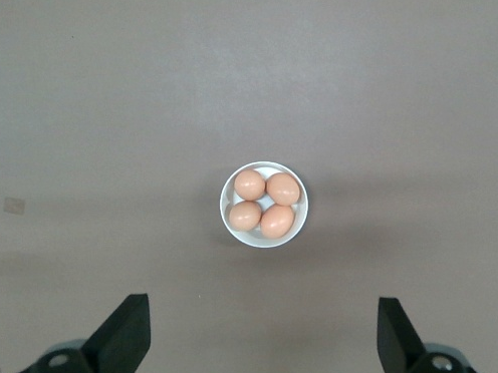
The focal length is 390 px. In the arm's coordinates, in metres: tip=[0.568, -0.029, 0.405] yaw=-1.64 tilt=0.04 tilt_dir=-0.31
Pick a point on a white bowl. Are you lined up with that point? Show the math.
White bowl: at (253, 238)
Spot straight below the gripper: (279, 187)
Offset right in the picture ~ -0.038 m
Offset up in the picture ~ -0.072 m
Picture right, in the arm's axes = (cos(yaw), sin(yaw)) = (cos(-1.64), sin(-1.64)) = (-0.069, -0.998)
Picture up, in the arm's axes = (-sin(yaw), cos(yaw)) = (0.998, -0.069)
Move = offset right * picture right + offset up * picture up = -0.038 * (-0.069, -0.998) + (-0.072) * (0.998, -0.069) = (-0.069, 0.043) m
New position = tip + move = (0.568, -0.029) + (-0.069, 0.043) = (0.499, 0.014) m
Distance to move = sqrt((-0.069)**2 + 0.043**2) = 0.081 m
Lined up (within 0.02 m)? 0.081 >= 0.02, so no
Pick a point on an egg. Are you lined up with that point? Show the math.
Egg: at (277, 220)
Spot straight below the gripper: (279, 187)
Offset right in the picture ~ -0.004 m
Offset up in the picture ~ -0.043 m
Picture right, in the arm's axes = (cos(yaw), sin(yaw)) = (cos(-1.64), sin(-1.64)) = (-0.069, -0.998)
Picture up, in the arm's axes = (-sin(yaw), cos(yaw)) = (0.998, -0.069)
Move = offset right * picture right + offset up * picture up = -0.004 * (-0.069, -0.998) + (-0.043) * (0.998, -0.069) = (-0.043, 0.007) m
New position = tip + move = (0.568, -0.029) + (-0.043, 0.007) = (0.525, -0.022) m
Distance to move = sqrt((-0.043)**2 + 0.007**2) = 0.044 m
Lined up (within 0.02 m)? 0.044 >= 0.02, so no
